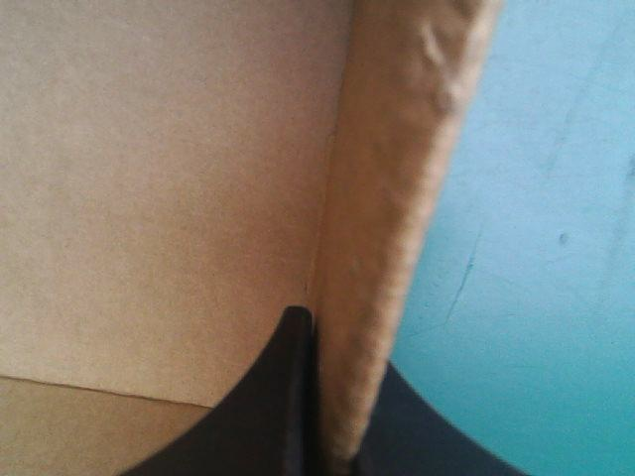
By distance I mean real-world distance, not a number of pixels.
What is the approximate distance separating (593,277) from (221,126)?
16.0cm

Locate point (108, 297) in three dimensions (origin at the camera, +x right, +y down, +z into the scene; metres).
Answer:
(-0.087, 0.035, 0.208)

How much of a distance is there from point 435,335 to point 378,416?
135 millimetres

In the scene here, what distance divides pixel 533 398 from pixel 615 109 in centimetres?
12.0

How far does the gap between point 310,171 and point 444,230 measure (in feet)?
0.19

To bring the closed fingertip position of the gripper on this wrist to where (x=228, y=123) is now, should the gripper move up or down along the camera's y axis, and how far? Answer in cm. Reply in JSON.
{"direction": "up", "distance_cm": 6.9}

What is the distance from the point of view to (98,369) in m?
0.21

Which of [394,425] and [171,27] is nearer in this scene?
[394,425]

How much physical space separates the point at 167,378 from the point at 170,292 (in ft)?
0.13

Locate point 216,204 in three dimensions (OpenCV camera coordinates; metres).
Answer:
(-0.041, -0.004, 0.200)

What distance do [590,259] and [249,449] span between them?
0.18 metres

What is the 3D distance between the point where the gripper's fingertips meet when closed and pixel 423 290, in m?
0.09

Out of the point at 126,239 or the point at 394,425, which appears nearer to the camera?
the point at 394,425

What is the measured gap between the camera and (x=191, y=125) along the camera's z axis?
0.20 m

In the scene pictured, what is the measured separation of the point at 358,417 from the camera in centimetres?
7.4

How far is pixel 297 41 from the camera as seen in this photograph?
0.618ft

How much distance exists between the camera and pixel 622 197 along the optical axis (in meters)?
0.19

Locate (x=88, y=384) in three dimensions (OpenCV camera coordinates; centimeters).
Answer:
(-9.9, 7.4, 21.5)

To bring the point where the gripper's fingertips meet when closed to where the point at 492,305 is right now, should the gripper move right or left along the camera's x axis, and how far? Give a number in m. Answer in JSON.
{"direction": "right", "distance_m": 0.070}

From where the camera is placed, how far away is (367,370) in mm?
79

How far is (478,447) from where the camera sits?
0.07m

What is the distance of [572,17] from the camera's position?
0.18 meters

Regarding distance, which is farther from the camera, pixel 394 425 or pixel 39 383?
pixel 39 383

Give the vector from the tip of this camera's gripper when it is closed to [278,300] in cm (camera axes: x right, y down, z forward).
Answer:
(-1.7, 0.4, 8.2)

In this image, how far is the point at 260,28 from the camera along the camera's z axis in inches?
7.43
